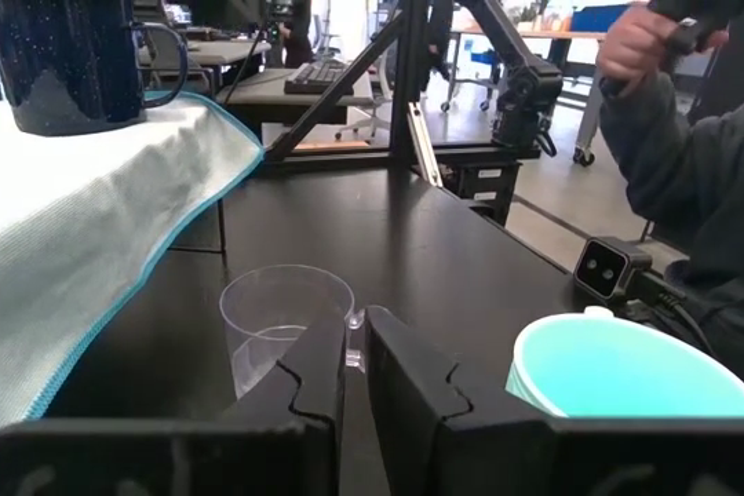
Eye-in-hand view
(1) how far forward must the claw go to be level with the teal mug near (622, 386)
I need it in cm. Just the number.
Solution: 8.2
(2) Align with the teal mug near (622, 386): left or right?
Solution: right
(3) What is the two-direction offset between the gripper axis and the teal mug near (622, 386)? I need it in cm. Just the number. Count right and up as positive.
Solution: [13.8, -7.8]
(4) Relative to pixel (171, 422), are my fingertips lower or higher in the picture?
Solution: higher
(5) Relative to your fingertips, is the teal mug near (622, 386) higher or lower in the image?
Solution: lower
